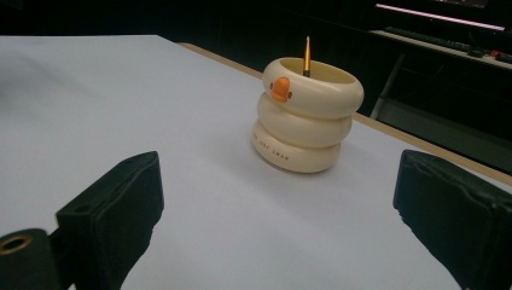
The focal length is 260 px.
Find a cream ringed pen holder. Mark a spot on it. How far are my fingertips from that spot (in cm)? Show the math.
Where the fingertips would meet: at (276, 160), depth: about 11.2 cm
Cream ringed pen holder: at (307, 114), depth: about 24.0 cm
Ahead = object depth - fingertip depth = 24.0 - 11.2 = 12.8 cm
Right of the fingertips: about 3.8 cm
Down from the fingertips: about -3.4 cm
Total distance = sqrt(ahead^2 + right^2 + down^2) = sqrt(12.8^2 + 3.8^2 + (-3.4)^2) = 13.8 cm
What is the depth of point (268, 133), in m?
0.271
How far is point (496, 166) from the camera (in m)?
1.429
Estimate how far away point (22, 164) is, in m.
0.219
